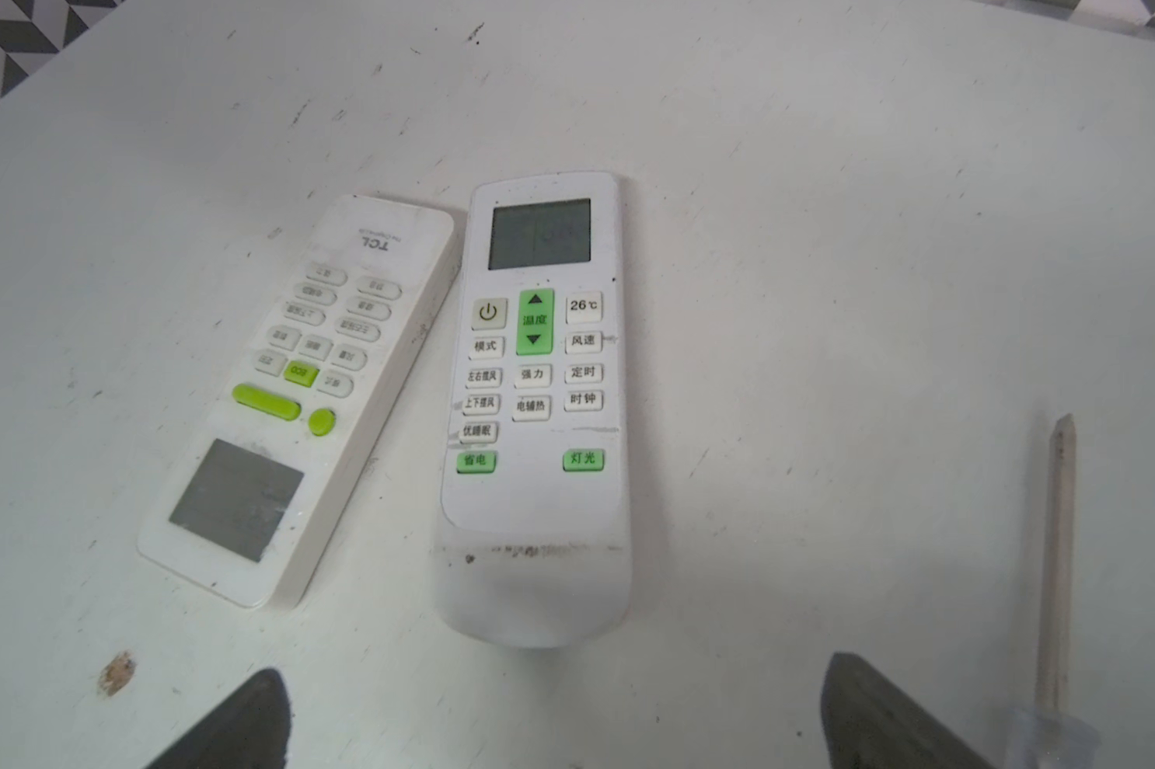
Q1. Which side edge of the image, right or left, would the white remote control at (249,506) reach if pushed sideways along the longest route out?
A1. right

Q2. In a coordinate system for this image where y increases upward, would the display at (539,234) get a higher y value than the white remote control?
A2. yes

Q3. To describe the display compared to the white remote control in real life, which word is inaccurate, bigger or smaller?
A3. bigger

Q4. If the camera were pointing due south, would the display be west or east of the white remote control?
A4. west

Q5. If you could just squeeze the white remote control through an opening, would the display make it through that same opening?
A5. yes

